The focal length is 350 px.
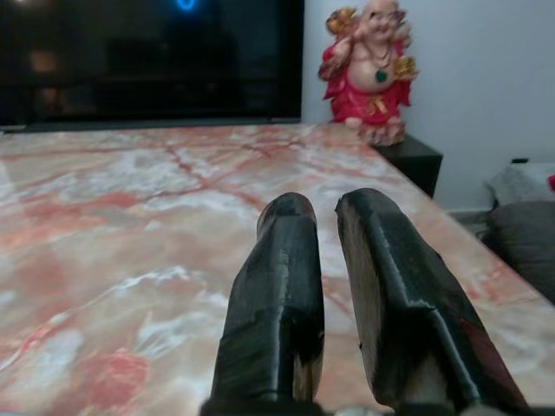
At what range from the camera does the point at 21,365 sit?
9.27 inches

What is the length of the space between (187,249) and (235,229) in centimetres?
5.9

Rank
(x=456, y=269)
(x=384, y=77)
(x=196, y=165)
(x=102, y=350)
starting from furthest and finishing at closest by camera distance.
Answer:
1. (x=384, y=77)
2. (x=196, y=165)
3. (x=456, y=269)
4. (x=102, y=350)

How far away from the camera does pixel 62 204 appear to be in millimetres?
448

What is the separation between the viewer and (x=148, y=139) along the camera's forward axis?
0.73 metres

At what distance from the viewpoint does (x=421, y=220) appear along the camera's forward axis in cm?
41.1

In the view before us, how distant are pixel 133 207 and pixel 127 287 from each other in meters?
0.16

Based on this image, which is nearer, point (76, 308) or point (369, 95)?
point (76, 308)

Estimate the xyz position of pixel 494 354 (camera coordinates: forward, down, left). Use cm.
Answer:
(6.2, 2.7, -3.9)

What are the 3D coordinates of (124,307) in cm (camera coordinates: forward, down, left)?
(28.4, 8.3, 12.4)

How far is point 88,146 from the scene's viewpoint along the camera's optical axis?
680 millimetres

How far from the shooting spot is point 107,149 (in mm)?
666

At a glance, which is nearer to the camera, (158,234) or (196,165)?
(158,234)

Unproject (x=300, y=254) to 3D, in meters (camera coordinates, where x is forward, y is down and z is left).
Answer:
(0.069, 0.010, -0.005)

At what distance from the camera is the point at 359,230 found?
0.08 m

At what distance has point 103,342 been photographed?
25.3 centimetres

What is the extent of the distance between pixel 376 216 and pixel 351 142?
0.65 metres

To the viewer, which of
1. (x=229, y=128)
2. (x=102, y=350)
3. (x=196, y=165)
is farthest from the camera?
(x=229, y=128)

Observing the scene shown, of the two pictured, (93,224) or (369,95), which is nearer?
(93,224)

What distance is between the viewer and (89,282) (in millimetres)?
312

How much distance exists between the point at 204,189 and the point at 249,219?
0.370 ft

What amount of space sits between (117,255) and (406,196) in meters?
0.36

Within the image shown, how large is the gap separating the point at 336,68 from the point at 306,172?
703 mm
